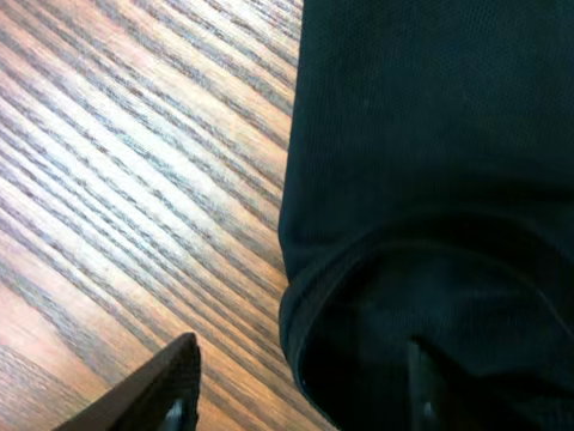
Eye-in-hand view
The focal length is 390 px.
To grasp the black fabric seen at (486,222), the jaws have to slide right.
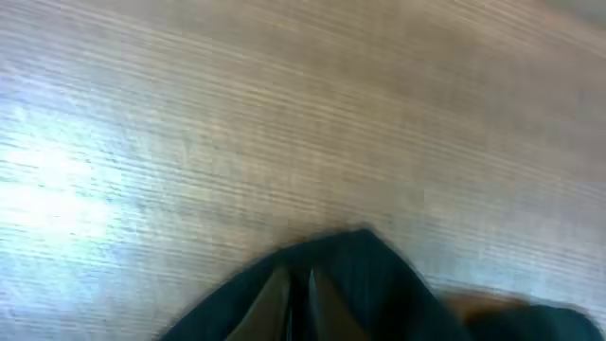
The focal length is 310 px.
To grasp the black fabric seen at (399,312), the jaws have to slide right.
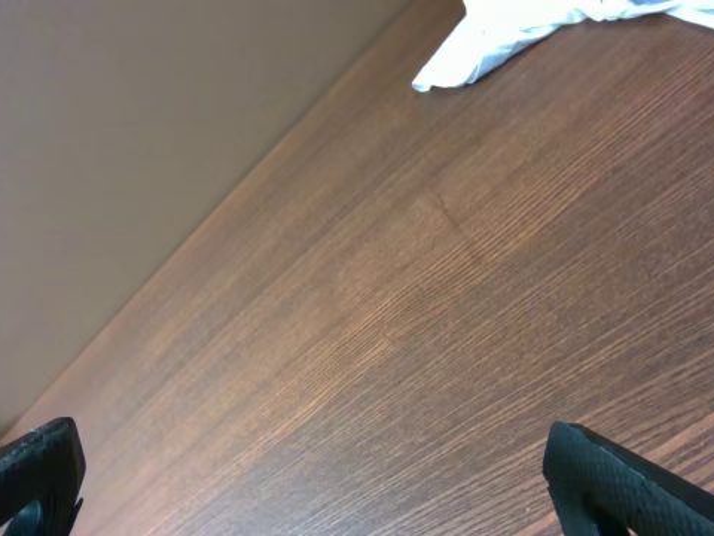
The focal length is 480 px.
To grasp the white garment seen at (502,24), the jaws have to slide right.
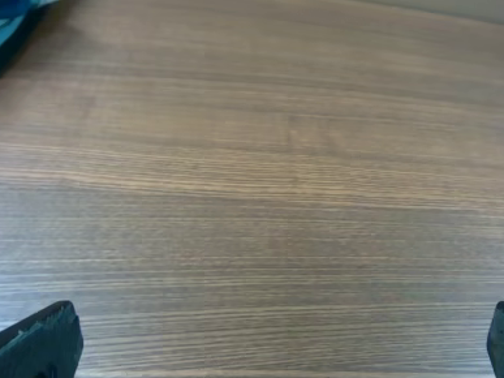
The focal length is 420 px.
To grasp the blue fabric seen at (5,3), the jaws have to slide left.
